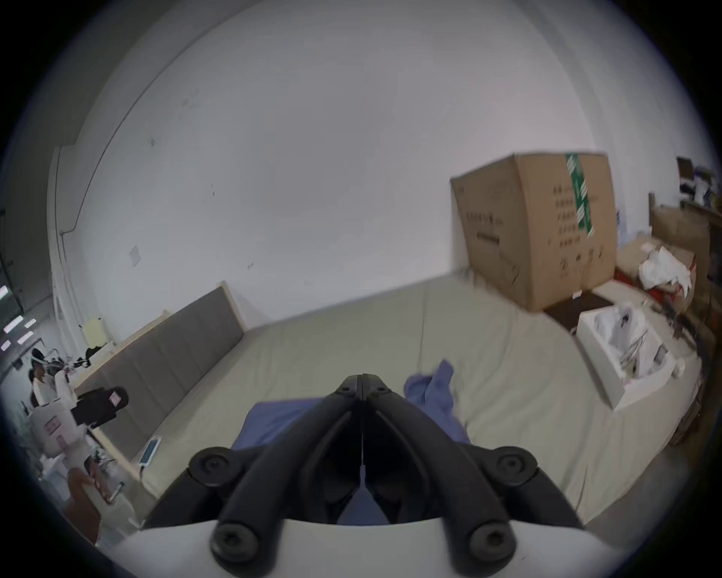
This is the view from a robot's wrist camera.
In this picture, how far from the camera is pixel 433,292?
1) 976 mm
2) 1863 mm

1) 976 mm

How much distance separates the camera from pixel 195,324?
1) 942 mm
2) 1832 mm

1) 942 mm

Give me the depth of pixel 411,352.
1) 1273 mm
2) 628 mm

2) 628 mm

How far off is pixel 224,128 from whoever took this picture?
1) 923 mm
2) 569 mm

1) 923 mm

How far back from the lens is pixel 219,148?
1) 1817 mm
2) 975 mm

2) 975 mm

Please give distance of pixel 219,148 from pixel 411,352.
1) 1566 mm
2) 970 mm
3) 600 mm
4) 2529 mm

1) 1566 mm

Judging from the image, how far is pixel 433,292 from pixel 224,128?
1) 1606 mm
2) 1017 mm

1) 1606 mm

